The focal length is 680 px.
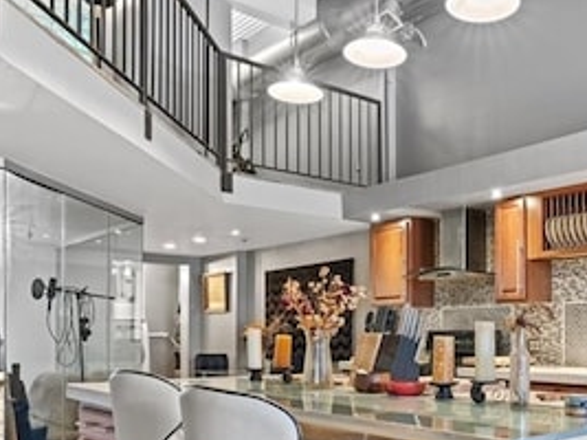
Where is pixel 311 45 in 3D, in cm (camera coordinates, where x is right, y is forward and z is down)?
(21, 672, -161)

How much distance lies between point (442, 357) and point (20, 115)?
2.35 m

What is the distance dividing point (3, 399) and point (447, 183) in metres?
3.41

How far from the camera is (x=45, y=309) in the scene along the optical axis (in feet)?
16.4

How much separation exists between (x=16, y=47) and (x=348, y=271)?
463 cm

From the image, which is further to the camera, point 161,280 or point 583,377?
point 161,280

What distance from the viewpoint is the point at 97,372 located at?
557 centimetres

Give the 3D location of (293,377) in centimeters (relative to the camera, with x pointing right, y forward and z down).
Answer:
(1, 339, 79)

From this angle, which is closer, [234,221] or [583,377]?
[583,377]

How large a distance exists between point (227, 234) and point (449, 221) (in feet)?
8.57

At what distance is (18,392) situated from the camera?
4663 mm

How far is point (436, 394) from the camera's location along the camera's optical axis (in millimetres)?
2402

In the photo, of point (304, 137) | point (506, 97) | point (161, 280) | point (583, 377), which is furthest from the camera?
point (161, 280)

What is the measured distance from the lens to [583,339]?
4.78 m

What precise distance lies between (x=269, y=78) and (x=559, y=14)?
3952mm

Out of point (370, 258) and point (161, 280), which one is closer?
point (370, 258)

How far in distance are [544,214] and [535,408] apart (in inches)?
124

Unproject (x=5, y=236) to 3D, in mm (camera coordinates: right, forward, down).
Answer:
(-1720, 4622, 132)

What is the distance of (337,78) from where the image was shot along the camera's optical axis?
7802 mm

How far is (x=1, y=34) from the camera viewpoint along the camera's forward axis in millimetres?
2854

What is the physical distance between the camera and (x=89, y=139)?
3.96 m

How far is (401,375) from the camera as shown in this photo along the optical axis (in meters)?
2.54

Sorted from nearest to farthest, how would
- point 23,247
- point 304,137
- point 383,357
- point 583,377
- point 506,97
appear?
point 383,357, point 583,377, point 23,247, point 506,97, point 304,137
